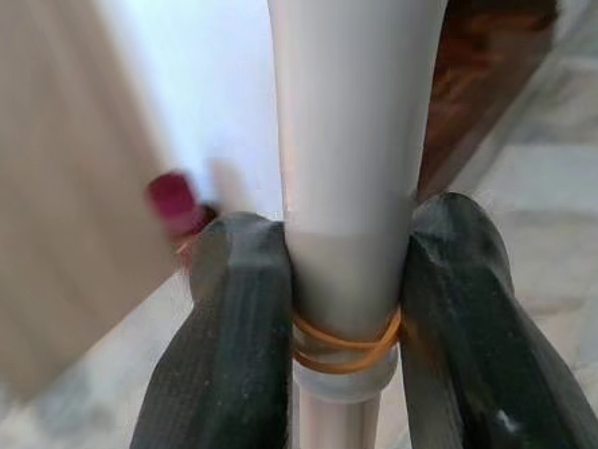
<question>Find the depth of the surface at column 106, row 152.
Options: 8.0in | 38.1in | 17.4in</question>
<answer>38.1in</answer>
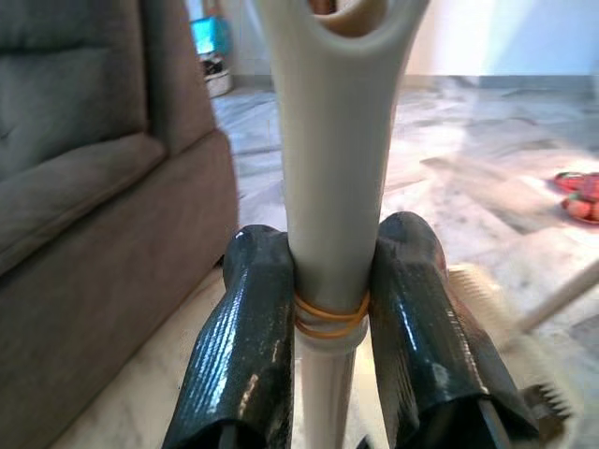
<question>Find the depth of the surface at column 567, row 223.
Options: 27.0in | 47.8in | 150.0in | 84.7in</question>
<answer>47.8in</answer>
